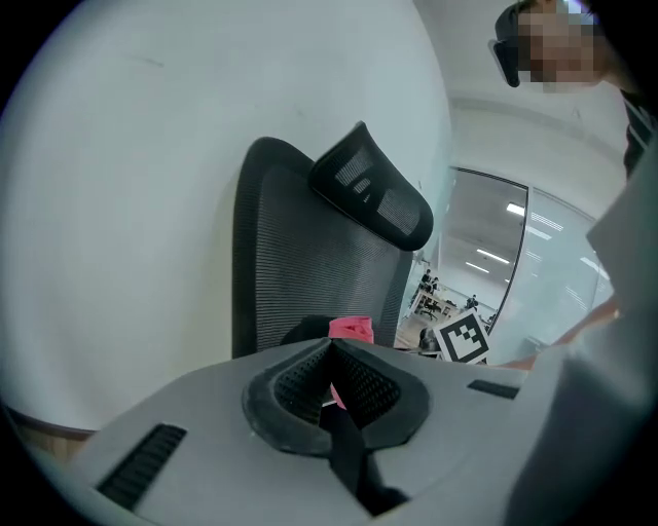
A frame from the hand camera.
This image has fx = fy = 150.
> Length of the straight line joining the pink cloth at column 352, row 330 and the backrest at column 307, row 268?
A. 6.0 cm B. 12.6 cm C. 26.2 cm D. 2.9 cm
B
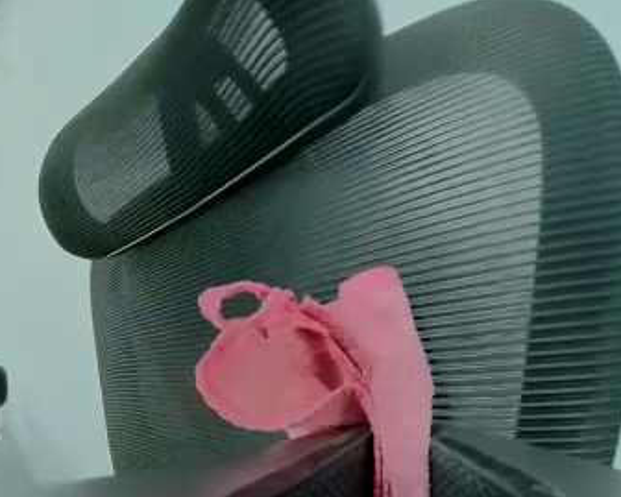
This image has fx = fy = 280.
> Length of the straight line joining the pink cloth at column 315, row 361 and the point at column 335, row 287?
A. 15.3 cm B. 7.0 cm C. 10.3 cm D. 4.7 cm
D
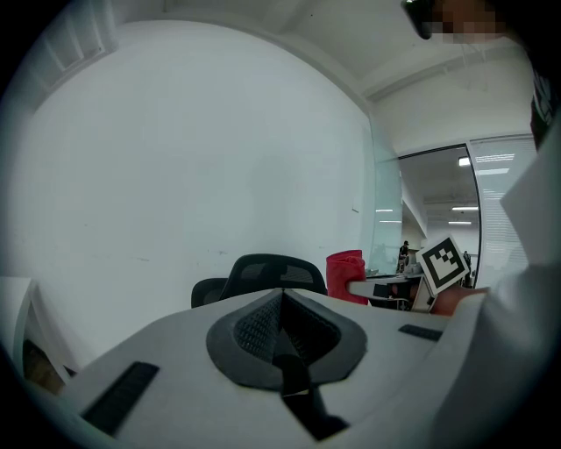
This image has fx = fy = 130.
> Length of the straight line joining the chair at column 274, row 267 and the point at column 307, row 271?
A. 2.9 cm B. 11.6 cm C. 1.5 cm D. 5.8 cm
B
